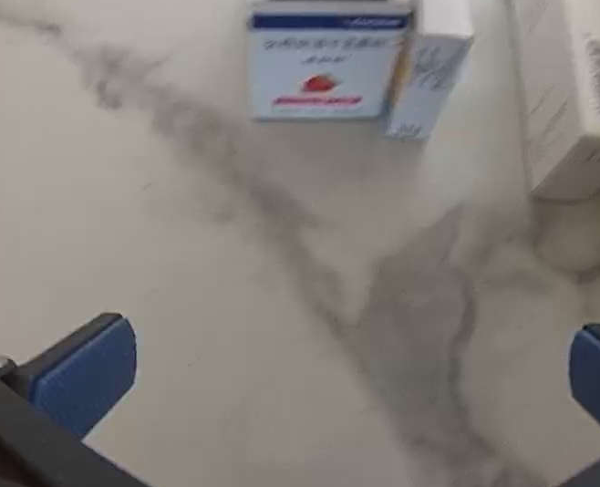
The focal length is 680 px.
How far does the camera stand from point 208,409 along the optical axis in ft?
0.85

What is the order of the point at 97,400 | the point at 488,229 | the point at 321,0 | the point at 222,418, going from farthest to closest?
the point at 488,229 → the point at 222,418 → the point at 321,0 → the point at 97,400

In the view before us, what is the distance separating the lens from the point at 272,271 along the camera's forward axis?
27.9cm

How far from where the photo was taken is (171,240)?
0.921ft

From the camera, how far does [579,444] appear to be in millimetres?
263

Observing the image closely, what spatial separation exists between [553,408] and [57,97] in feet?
0.85

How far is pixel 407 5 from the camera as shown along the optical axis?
224 mm

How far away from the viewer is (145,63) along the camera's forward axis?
30.6cm

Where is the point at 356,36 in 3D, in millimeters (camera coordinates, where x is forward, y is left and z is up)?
(240, -21, 76)

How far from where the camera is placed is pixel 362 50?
0.822ft

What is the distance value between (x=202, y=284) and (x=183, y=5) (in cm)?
14.2

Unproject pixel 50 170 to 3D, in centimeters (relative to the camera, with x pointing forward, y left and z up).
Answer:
(28.7, 11.1, 3.1)

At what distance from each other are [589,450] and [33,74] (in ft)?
1.00

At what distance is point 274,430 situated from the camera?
0.851 feet

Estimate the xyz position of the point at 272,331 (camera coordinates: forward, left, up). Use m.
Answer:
(0.272, 0.011, -0.035)

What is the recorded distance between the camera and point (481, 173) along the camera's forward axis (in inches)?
11.77

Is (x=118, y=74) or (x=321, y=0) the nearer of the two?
(x=321, y=0)

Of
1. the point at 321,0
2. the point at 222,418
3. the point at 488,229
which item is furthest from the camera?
the point at 488,229

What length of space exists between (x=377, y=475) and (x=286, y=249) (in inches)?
3.93

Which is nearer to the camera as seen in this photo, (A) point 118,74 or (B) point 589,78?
(B) point 589,78

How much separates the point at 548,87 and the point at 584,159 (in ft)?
0.14

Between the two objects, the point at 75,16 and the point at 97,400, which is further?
the point at 75,16

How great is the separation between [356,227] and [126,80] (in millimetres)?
127
